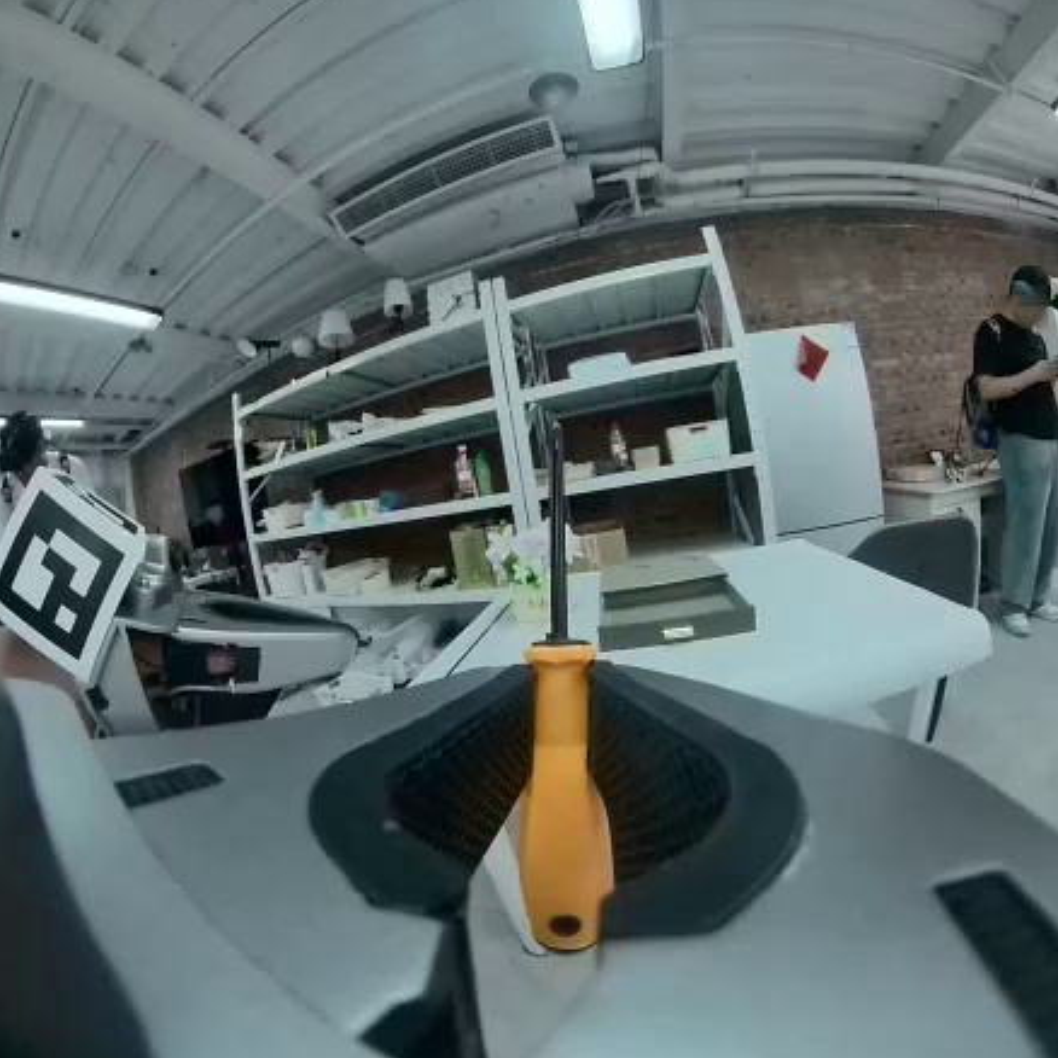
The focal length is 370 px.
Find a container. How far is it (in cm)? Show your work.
Position in the image: (689, 443)
Endpoints: (667, 446), (727, 437)
Apparent size = sqrt((727 - 667)**2 + (446 - 437)**2) = 61 px
Physical size ~ 24.4 cm
Distance = focal length * physical size / apparent size = 370 * 24.4 / 61 = 148.0 cm
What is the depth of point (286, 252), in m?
1.89
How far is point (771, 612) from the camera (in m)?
0.53
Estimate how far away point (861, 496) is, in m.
1.28
